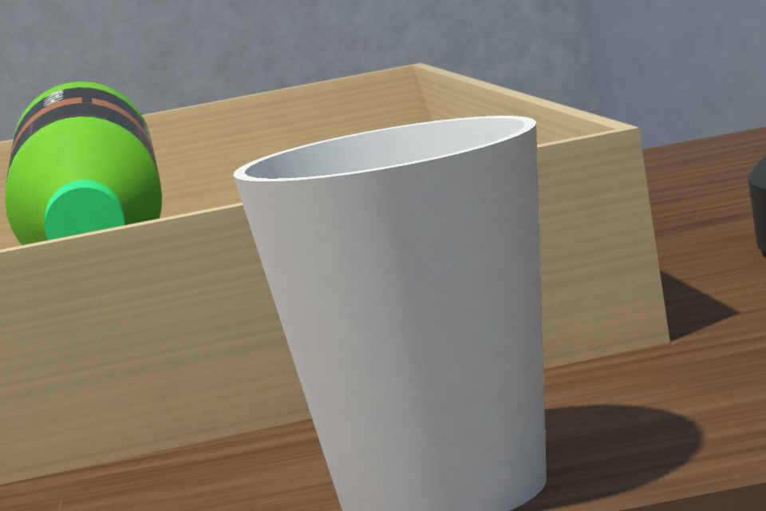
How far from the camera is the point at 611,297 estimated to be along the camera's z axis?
0.597 meters

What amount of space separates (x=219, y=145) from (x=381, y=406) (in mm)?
526

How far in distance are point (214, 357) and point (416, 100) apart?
421 mm

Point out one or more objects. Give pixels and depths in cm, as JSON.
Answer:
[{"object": "cup", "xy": [412, 307], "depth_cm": 44.3}]

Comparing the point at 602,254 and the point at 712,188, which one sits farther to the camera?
the point at 712,188

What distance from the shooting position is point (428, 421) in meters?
0.453

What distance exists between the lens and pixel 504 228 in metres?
0.449

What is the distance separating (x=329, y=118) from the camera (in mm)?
970

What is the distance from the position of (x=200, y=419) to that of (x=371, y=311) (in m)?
0.154

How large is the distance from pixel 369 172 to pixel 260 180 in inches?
1.28

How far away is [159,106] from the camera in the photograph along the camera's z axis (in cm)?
404.2

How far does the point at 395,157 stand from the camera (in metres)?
0.510

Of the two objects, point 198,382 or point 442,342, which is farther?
point 198,382

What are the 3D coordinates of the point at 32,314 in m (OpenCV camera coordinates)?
(-0.113, 0.019, 0.567)

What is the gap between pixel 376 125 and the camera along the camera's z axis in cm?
97.5

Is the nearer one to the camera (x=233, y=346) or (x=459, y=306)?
(x=459, y=306)

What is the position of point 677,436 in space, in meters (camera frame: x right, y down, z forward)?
(0.084, 0.052, 0.503)

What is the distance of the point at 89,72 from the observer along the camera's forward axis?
155.73 inches
